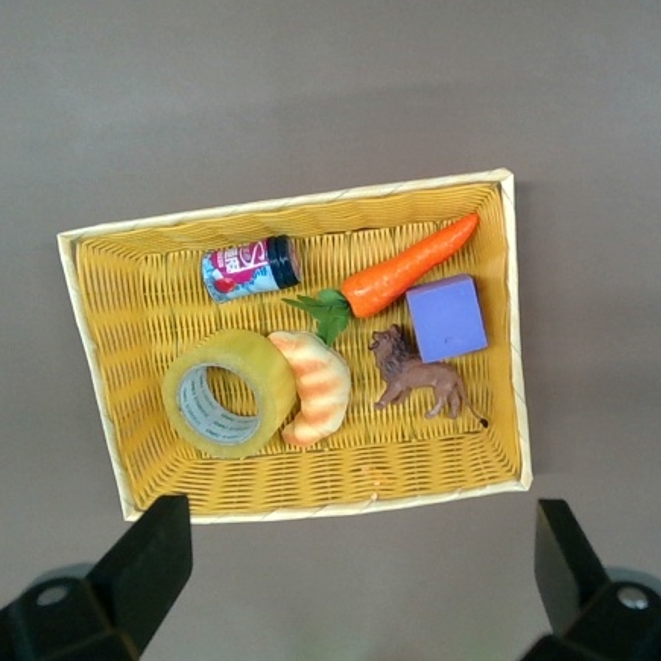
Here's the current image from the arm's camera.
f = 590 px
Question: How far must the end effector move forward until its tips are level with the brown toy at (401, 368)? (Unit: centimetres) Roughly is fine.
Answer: Around 38 centimetres

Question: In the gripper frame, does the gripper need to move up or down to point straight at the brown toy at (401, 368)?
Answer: Down

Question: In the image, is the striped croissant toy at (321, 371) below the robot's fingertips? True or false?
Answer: False

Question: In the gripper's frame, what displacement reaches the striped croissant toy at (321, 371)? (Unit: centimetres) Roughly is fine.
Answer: Left 7 centimetres, then down 5 centimetres, then forward 38 centimetres

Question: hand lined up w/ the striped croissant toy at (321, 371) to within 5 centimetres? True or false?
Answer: False

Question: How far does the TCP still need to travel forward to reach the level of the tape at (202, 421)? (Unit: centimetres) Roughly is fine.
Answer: Around 38 centimetres

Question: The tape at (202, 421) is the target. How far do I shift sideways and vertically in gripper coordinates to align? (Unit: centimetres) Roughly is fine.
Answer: Left 18 centimetres, then down 10 centimetres

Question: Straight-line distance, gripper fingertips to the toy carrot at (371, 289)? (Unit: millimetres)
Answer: Around 371 millimetres

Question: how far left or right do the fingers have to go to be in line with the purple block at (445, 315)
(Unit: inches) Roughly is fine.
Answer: Right 2 inches

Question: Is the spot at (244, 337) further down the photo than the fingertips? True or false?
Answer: False

